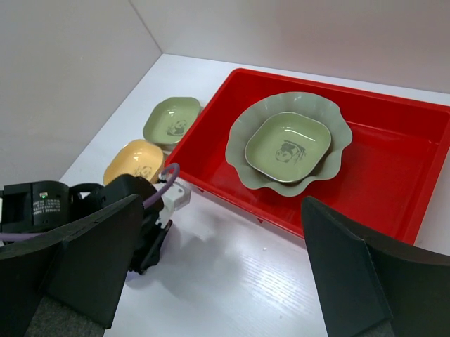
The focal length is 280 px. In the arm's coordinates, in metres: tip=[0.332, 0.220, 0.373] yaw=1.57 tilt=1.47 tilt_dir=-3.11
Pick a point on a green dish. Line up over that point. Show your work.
Green dish: at (290, 144)
Where the gripper would land: (302, 298)
Error right in the image ≈ 0.018 m, ignoring height (the point only appears left of the landing spot because of the viewpoint)
Error up in the image ≈ 0.277 m
Image right, in the arm's axes = (cos(yaw), sin(yaw)) = (cos(1.57), sin(1.57)) = (0.001, 1.000)
Image up, in the arm's axes = (-sin(yaw), cos(yaw)) = (-1.000, 0.001)
Move = error right · image right + error up · image up = 0.018 · (0.001, 1.000) + 0.277 · (-1.000, 0.001) = (-0.277, 0.018) m
Target = tip + move = (0.332, 0.220) + (-0.277, 0.018) = (0.055, 0.238) m
Distance to move = √((-0.277)² + 0.018²) = 0.278 m
Lined up already (within 0.02 m)? 0.278 ≥ 0.02, so no
